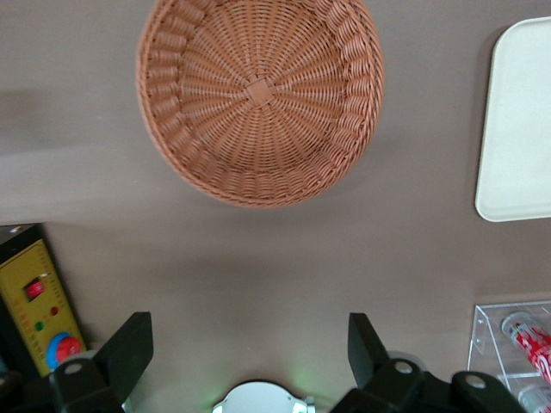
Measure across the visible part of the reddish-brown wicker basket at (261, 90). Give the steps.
True size ≈ 28.8 cm
Edges: (141, 103), (380, 103)
Size in the image = 380 − 141 = 239 px
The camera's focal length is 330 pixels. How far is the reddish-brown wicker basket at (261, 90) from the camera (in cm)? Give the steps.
Depth = focal length × true size ÷ size in the image = 330 × 28.8 ÷ 239 = 39.8 cm
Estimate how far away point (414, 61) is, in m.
0.426
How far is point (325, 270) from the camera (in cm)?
54.8
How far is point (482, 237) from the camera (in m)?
0.518
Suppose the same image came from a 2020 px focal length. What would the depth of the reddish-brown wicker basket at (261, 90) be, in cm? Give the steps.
Depth = focal length × true size ÷ size in the image = 2020 × 28.8 ÷ 239 = 243.4 cm
